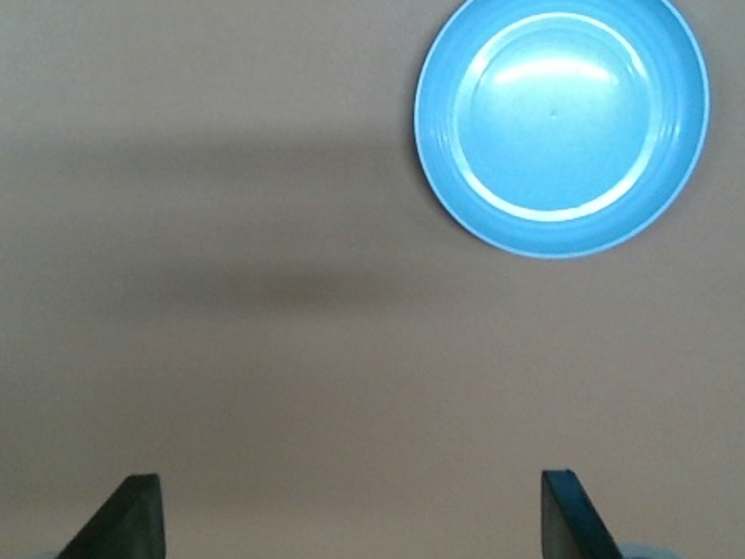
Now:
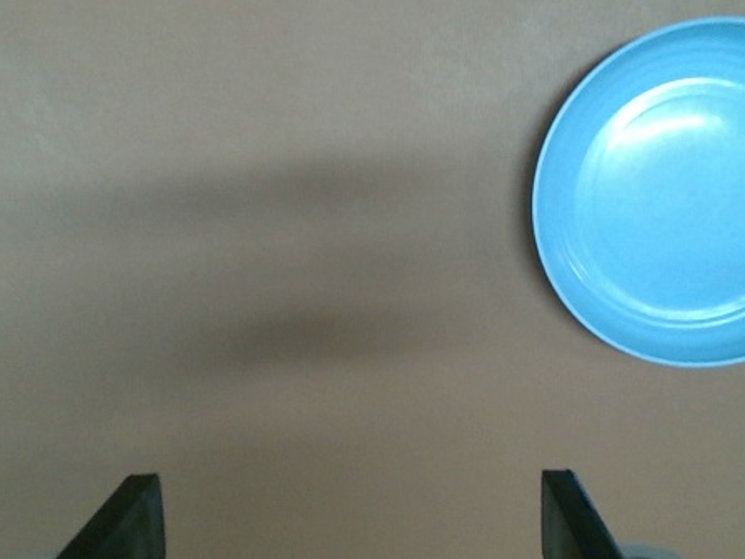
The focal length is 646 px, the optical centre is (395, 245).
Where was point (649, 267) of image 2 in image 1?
[513, 172]
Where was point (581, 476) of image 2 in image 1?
[456, 352]
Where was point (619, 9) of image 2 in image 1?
out of view
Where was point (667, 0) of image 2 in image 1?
out of view
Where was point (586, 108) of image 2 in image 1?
[460, 33]
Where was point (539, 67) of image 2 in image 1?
out of view
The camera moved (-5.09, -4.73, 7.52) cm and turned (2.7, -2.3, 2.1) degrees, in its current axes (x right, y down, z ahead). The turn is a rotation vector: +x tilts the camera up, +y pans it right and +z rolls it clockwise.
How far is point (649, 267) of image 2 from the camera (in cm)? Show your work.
In image 1: (513, 172)
Lens distortion: small
Corrected for the turn = (513, 172) rotated by (-2.7, 2.3, -2.1) degrees = (537, 197)
Disparity in x = 537 - 649 = -112 px
Pixels from centre = 537 - 395 = 142 px
Depth = (focal length * move right - pixels from centre * move ahead) / disparity = (646 * (-5.09) - 142 * 7.52) / (-112) = (-3288.14 - 1067.84) / (-112) = -4355.98 / (-112) = 38.9 cm
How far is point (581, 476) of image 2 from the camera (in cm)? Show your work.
In image 1: (456, 352)
Lens distortion: small
Corrected for the turn = (456, 352) rotated by (-2.7, 2.3, -2.1) degrees = (487, 381)
Disparity in y = 381 - 476 = -95 px
Pixels from centre = 381 - 245 = 136 px
Depth = (focal length * move down - pixels from centre * move ahead) / disparity = (646 * (-4.73) - 136 * 7.52) / (-95) = (-3055.58 - 1022.72) / (-95) = -4078.3 / (-95) = 42.9 cm
